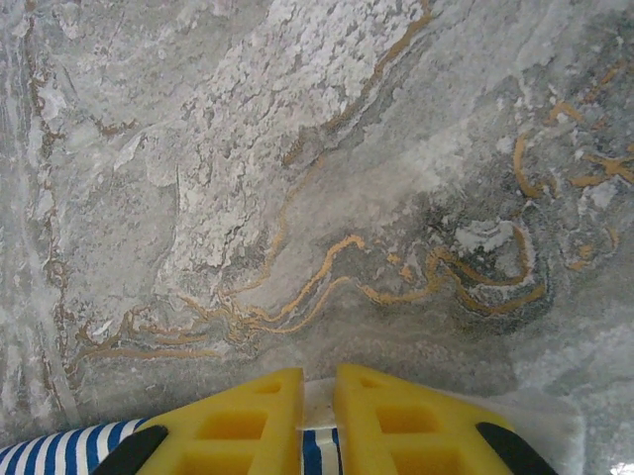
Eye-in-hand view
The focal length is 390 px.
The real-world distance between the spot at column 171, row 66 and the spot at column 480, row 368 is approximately 5 inches.
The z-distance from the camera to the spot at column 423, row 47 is 3 inches.
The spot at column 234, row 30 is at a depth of 4 inches.
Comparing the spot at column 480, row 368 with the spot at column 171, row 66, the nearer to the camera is the spot at column 480, row 368.
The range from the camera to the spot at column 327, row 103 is 4 inches.
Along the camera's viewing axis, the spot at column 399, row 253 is 4 inches out.
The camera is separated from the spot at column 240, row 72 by 4 inches.
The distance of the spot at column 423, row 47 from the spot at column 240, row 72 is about 2 inches.
